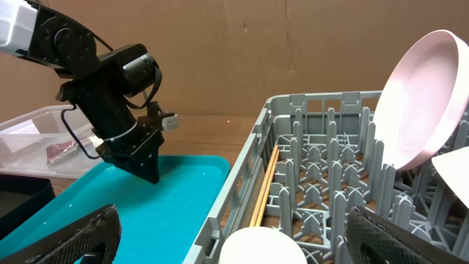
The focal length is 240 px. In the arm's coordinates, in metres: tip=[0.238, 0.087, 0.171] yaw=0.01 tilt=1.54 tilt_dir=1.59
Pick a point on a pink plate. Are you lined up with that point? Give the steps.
Pink plate: pixel (422, 103)
Spot straight below the gripper: below the image
Error right in the image ~ 0.237 m
Error up in the image ~ 0.223 m
Image right, in the arm's axes = (cos(yaw), sin(yaw)) = (cos(0.01), sin(0.01)) = (1.000, 0.010)
Image up, in the arm's axes = (-sin(yaw), cos(yaw)) = (-0.010, 1.000)
Move = error right * image right + error up * image up = 0.237 * (1.000, 0.010) + 0.223 * (-0.010, 1.000) = (0.235, 0.225) m
Target = tip + move = (0.238, 0.087) + (0.235, 0.225) = (0.473, 0.312) m
Length of the move = sqrt(0.235**2 + 0.225**2) = 0.325 m
Lined up (within 0.02 m)? 0.325 >= 0.02, so no
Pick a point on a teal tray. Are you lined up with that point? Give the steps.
Teal tray: pixel (163, 208)
Spot straight below the gripper: below the image
Error right in the image ~ -0.139 m
Error up in the image ~ 0.212 m
Image right, in the arm's axes = (cos(yaw), sin(yaw)) = (cos(0.01), sin(0.01)) = (1.000, 0.010)
Image up, in the arm's axes = (-sin(yaw), cos(yaw)) = (-0.010, 1.000)
Move = error right * image right + error up * image up = -0.139 * (1.000, 0.010) + 0.212 * (-0.010, 1.000) = (-0.141, 0.211) m
Target = tip + move = (0.238, 0.087) + (-0.141, 0.211) = (0.097, 0.298) m
Length of the move = sqrt((-0.141)**2 + 0.211**2) = 0.254 m
Lined up (within 0.02 m)? 0.254 >= 0.02, so no
